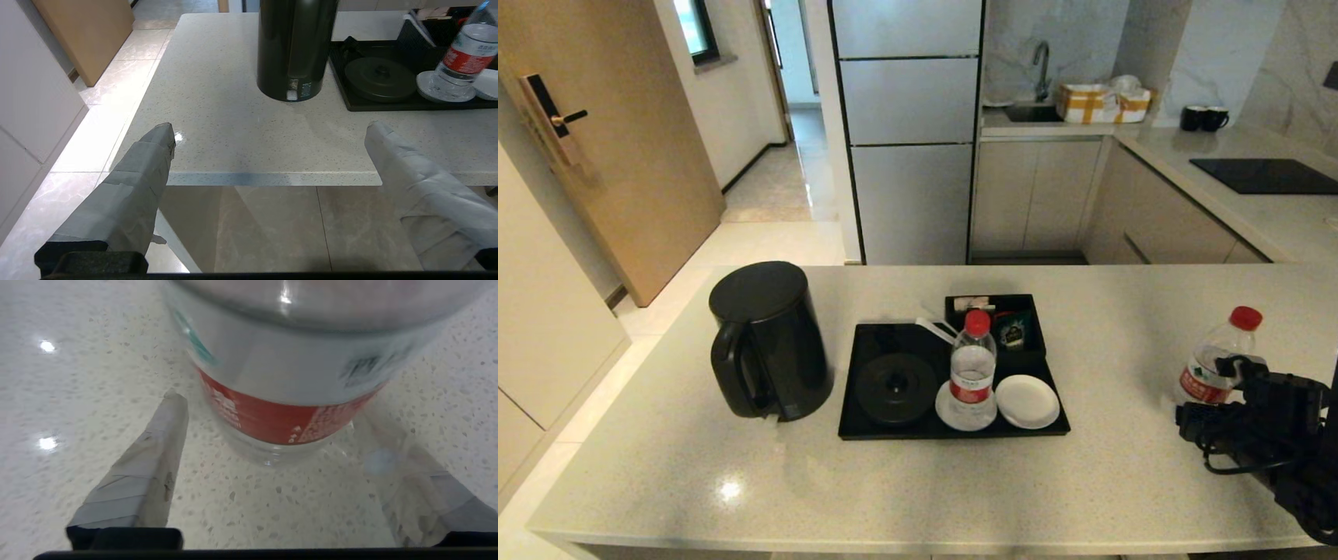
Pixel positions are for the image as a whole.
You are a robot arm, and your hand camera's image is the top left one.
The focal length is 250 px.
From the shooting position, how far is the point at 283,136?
432 mm

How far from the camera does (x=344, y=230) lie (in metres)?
1.18

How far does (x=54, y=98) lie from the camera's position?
1479 millimetres

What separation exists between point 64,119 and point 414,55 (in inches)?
71.87

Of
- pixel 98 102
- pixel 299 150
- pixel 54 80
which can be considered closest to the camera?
pixel 299 150

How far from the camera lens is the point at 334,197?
4.240 feet

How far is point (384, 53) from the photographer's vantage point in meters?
0.59

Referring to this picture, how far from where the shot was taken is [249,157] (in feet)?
1.31

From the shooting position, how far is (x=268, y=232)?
1191 millimetres

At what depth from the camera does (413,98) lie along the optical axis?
48.2cm

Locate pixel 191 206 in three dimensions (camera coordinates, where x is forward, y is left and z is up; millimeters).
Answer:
(724, 166, -179)

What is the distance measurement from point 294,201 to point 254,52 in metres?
0.88

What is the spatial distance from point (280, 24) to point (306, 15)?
0.05m

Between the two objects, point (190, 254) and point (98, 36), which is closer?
point (190, 254)

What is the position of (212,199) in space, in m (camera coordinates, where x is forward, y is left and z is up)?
(1.076, 0.158, -0.235)

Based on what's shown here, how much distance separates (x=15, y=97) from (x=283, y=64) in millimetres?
1489

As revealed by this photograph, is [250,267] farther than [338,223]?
No
